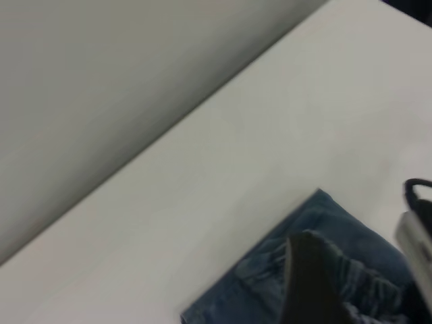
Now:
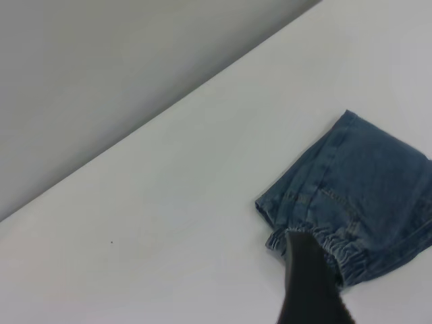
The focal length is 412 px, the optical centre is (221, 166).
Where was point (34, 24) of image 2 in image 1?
out of view
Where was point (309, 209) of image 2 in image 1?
out of view
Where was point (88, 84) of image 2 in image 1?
out of view
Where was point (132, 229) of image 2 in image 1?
out of view
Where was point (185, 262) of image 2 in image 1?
out of view
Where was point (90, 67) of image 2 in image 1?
out of view
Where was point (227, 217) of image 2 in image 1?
out of view
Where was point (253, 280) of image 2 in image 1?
out of view
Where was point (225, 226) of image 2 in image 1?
out of view
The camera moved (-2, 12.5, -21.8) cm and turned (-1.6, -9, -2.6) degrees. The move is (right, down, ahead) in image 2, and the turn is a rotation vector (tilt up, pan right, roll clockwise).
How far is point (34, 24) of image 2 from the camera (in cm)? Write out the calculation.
In image 1: out of view, so can't triangulate
Estimated depth ≈ 49.4 cm
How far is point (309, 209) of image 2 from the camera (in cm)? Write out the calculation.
In image 1: out of view, so can't triangulate
Estimated depth ≈ 56.1 cm
